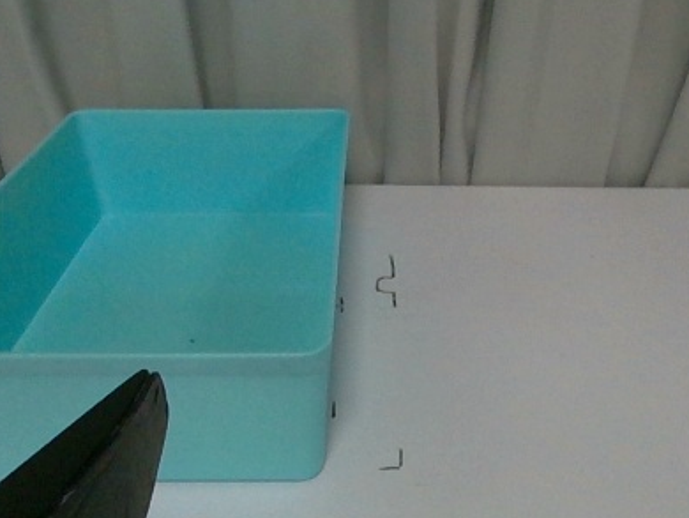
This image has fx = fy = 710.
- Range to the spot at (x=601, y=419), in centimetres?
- Roughly 43.5 centimetres from the viewpoint.
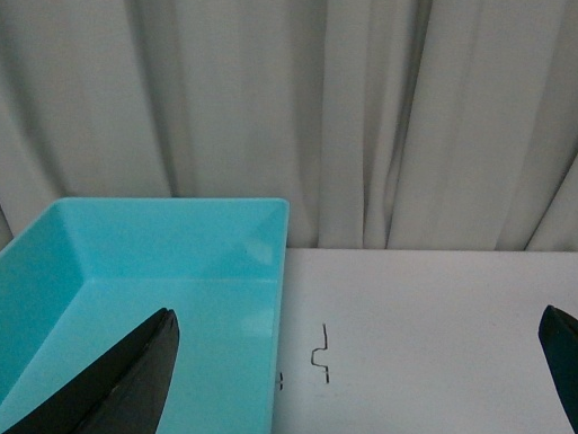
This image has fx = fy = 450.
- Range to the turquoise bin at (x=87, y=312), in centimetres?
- Roughly 47.4 centimetres from the viewpoint.
